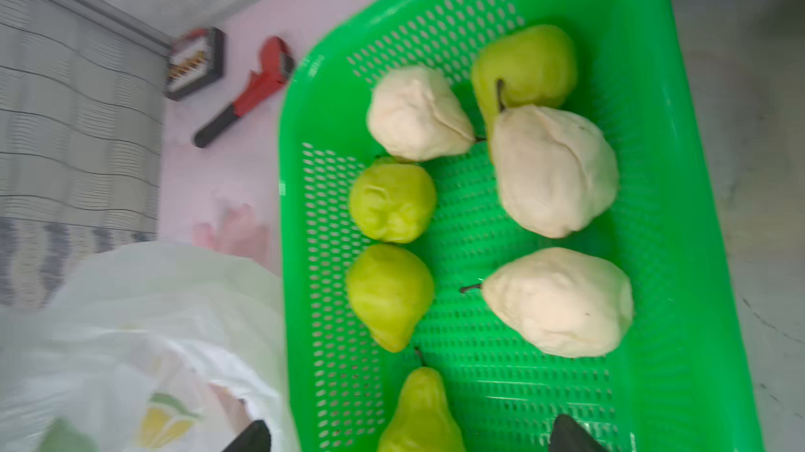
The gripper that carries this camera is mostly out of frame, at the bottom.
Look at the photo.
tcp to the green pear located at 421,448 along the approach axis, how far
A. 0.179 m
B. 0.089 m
B
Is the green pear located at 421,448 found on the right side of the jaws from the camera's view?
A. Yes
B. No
A
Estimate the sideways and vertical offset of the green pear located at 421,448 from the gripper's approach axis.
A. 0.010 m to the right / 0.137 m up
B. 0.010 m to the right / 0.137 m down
B
